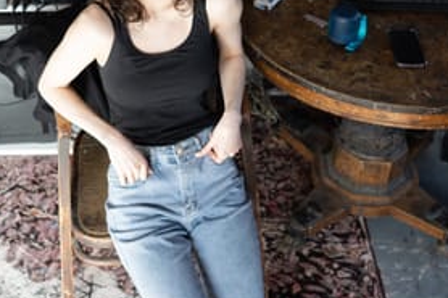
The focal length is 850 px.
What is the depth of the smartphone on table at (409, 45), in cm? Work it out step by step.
Edge pixels: (407, 27), (407, 68)
True size ≈ 9.8 cm
Size in the image = 68 - 27 = 41 px
Distance = focal length × true size / size in the image = 850 × 9.8 / 41 = 203.2 cm
